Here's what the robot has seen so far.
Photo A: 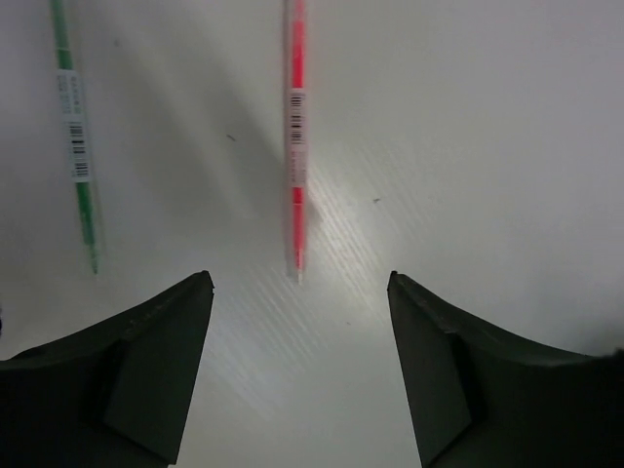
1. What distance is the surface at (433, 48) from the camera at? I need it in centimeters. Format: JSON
{"estimate_cm": 19.8}
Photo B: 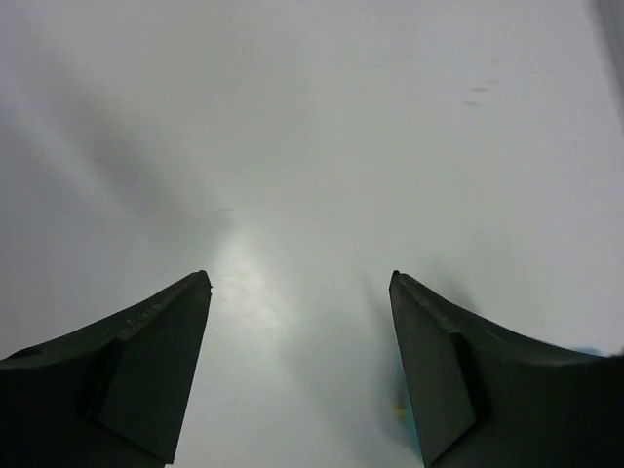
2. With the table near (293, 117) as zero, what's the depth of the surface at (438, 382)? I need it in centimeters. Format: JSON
{"estimate_cm": -19.5}
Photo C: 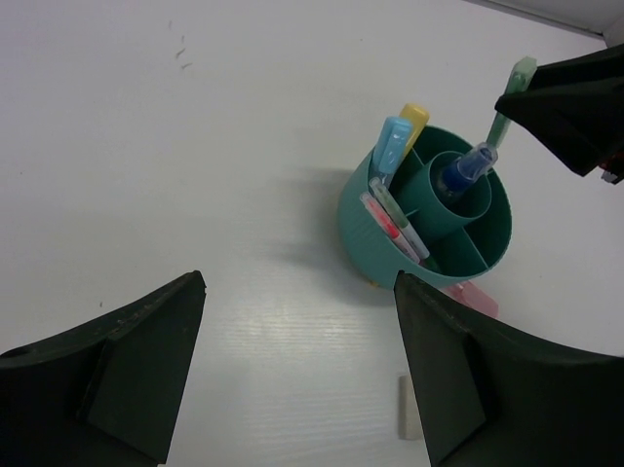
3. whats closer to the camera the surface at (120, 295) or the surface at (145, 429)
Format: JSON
{"estimate": "surface at (145, 429)"}
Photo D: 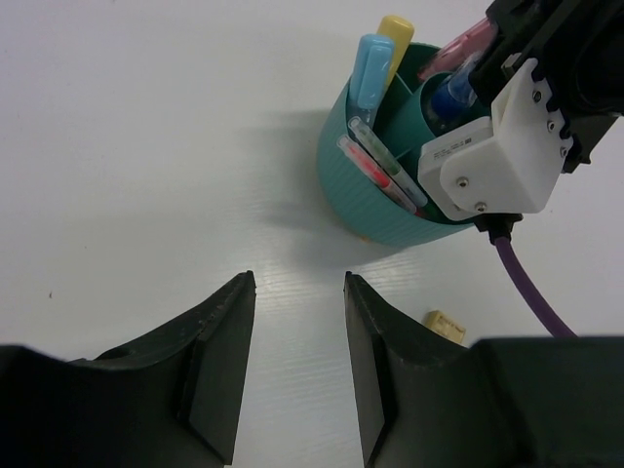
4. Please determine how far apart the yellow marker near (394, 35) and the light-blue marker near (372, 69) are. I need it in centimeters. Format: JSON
{"estimate_cm": 2.9}
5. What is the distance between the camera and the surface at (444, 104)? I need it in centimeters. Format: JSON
{"estimate_cm": 24.3}
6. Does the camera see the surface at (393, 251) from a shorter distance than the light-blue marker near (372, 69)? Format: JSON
{"estimate": false}
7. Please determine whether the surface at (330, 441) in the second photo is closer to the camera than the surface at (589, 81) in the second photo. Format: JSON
{"estimate": true}
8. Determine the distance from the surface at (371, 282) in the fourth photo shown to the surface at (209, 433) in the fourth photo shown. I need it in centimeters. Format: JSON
{"estimate_cm": 25.5}
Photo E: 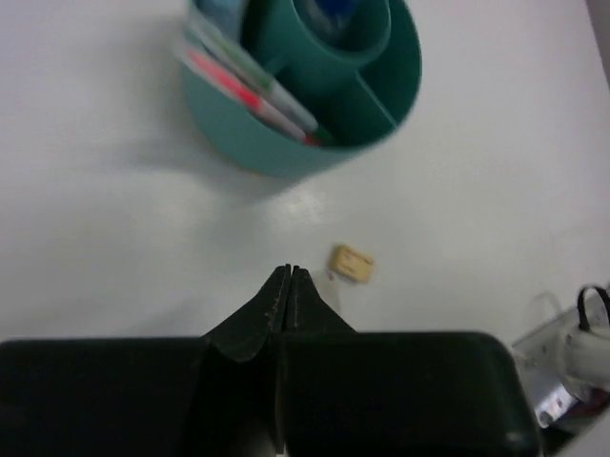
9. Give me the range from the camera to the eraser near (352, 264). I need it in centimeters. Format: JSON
{"estimate_cm": 30.1}
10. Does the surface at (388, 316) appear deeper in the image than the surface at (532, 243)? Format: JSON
{"estimate": false}
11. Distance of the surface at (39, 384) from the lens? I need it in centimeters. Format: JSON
{"estimate_cm": 3.1}
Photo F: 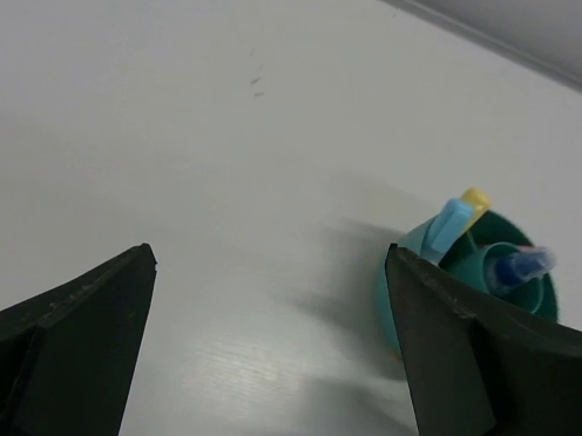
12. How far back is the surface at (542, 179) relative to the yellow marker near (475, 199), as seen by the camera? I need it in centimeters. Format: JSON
{"estimate_cm": 22.0}
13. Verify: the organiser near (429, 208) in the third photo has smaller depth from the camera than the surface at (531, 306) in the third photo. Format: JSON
{"estimate": true}
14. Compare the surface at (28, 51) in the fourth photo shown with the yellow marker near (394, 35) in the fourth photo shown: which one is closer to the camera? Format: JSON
{"estimate": "yellow marker near (394, 35) in the fourth photo shown"}
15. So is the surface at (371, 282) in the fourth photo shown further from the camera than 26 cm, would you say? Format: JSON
{"estimate": true}
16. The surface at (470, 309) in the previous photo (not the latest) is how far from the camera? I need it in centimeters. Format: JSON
{"estimate_cm": 36.2}
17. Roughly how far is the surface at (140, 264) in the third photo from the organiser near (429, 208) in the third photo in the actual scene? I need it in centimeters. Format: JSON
{"estimate_cm": 24.5}
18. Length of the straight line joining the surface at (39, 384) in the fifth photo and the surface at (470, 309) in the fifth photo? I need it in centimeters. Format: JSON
{"estimate_cm": 38.2}
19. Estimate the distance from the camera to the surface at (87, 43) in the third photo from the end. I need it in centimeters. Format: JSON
{"estimate_cm": 31.3}
